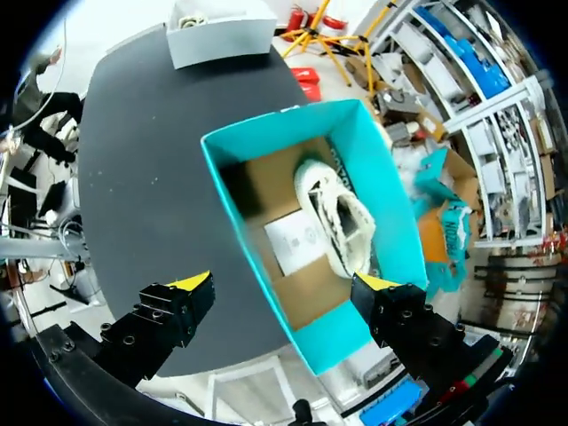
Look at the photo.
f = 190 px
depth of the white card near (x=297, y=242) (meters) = 0.39
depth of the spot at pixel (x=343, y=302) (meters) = 0.39
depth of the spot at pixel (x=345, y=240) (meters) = 0.32
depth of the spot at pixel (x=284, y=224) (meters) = 0.39
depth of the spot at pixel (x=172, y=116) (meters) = 0.35
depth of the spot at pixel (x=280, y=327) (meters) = 0.36
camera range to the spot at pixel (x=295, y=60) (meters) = 1.33
